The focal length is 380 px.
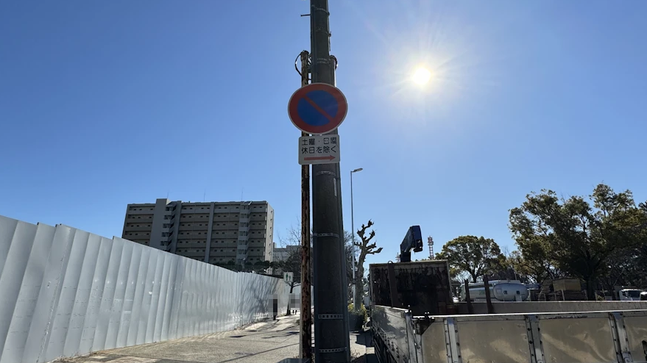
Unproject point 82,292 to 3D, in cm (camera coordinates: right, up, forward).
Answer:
(-589, -273, 920)

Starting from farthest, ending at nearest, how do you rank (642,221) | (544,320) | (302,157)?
(642,221) > (544,320) > (302,157)

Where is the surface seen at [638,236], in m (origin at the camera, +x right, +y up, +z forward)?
(20.46, -3.57, 25.25)

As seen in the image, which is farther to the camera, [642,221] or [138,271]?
[642,221]

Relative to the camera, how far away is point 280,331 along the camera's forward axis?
61.5ft

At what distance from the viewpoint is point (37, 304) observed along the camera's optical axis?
25.6ft

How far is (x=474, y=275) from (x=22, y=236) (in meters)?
54.3

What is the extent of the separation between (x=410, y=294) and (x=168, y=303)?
28.2 ft

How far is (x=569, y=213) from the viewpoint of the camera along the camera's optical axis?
27890 mm

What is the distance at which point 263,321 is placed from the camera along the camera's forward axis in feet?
87.0

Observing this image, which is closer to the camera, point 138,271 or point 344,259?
point 344,259

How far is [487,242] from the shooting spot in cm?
5305

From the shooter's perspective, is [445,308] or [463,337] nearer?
[463,337]

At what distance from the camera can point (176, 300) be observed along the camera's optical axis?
46.2ft

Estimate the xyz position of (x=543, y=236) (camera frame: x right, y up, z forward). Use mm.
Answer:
(16984, -4248, 29866)

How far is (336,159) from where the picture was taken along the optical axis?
292cm

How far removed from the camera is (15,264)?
7275 mm

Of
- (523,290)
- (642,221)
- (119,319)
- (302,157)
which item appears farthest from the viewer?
(523,290)

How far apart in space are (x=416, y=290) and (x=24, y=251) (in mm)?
9171

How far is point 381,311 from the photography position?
639cm

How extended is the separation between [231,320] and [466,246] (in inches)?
1623

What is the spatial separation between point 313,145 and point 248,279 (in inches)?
860

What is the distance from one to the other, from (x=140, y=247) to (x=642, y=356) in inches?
468
